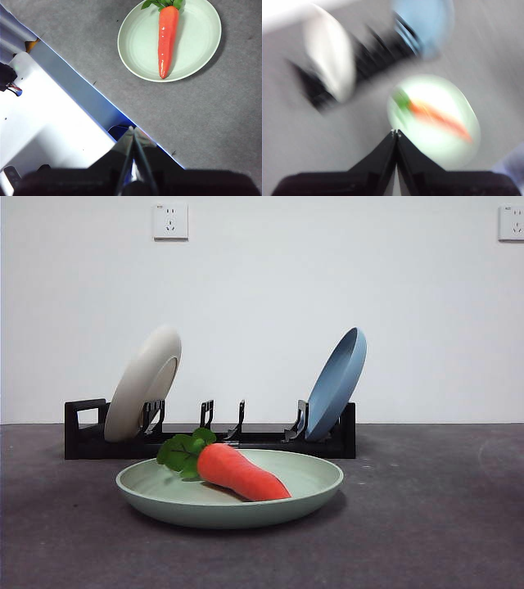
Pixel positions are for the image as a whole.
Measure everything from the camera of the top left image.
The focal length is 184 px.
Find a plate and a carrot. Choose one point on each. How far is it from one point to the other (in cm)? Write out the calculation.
Plate: at (196, 44), depth: about 35.6 cm
Carrot: at (167, 38), depth: about 34.8 cm
Gap across the image: about 5.8 cm
Depth gap = 35.6 - 34.8 = 0.8 cm
Distance = sqrt(gap across the image^2 + depth gap^2) = sqrt(5.8^2 + 0.8^2) = 5.9 cm
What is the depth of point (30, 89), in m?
0.475
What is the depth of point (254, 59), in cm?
32.2
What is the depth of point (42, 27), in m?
0.494
